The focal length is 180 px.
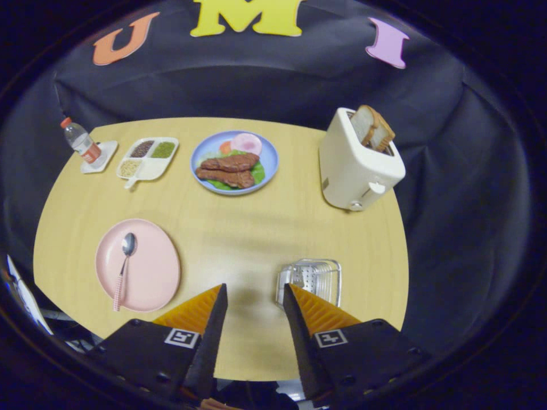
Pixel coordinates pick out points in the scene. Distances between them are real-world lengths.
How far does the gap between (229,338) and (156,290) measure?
0.17m

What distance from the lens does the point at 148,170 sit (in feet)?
1.18

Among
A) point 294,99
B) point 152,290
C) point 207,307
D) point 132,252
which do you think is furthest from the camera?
point 294,99

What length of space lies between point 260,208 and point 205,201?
0.12m

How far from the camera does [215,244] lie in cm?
32.7

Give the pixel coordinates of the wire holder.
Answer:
[311, 281]

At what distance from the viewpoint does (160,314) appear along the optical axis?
231mm

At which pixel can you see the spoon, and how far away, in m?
(123, 269), 0.249 m

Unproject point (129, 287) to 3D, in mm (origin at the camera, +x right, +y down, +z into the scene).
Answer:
(-275, 184, 236)

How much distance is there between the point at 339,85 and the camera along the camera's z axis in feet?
1.47

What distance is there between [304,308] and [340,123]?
37.2 cm

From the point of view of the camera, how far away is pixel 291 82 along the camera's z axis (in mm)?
462

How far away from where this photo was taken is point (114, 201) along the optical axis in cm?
31.7

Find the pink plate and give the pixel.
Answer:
(156,273)

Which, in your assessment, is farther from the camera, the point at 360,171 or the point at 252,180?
the point at 252,180

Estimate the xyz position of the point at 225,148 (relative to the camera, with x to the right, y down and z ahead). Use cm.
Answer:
(-11.6, -16.1, 42.3)

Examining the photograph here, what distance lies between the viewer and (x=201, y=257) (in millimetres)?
309

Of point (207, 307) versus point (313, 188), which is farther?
point (313, 188)

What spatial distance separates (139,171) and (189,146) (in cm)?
15.4

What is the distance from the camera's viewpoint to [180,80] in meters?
0.41

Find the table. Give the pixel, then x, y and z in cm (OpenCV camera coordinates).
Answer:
(229, 228), at (-8.4, 5.1, 34.7)
